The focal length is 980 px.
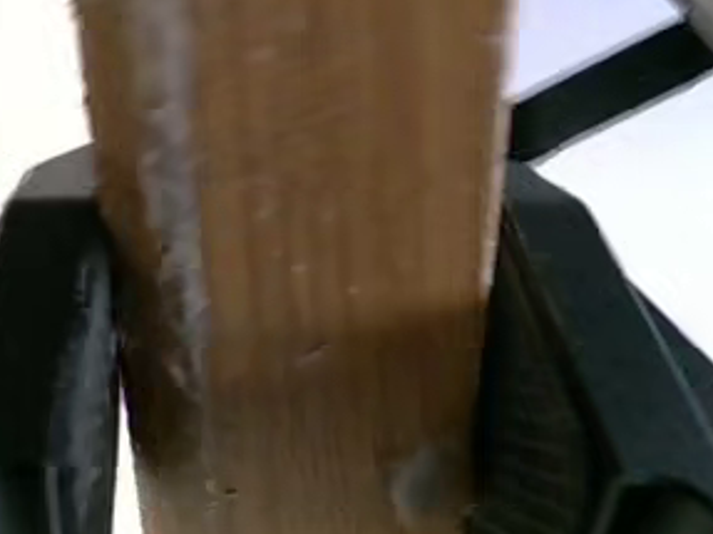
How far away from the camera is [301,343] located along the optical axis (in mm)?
68

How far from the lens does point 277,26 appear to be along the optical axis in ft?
0.198

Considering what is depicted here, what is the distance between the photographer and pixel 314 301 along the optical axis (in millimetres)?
67

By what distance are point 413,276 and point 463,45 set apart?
1.6cm

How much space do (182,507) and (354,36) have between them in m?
0.040

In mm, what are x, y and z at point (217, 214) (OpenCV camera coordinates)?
(-9, -3, 63)

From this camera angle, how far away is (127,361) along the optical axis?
0.075 m

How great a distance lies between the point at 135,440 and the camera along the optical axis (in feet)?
0.264

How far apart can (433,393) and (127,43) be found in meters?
0.034

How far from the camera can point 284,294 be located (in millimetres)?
66

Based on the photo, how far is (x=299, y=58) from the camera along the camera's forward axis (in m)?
0.062

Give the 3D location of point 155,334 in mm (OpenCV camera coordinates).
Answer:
(-14, 5, 69)

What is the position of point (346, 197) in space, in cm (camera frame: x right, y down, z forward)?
(-0.1, -0.5, 6.6)

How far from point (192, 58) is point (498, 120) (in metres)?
0.023

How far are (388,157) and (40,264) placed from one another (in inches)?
1.03

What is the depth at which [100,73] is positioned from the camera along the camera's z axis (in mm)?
63

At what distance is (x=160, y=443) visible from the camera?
0.249ft
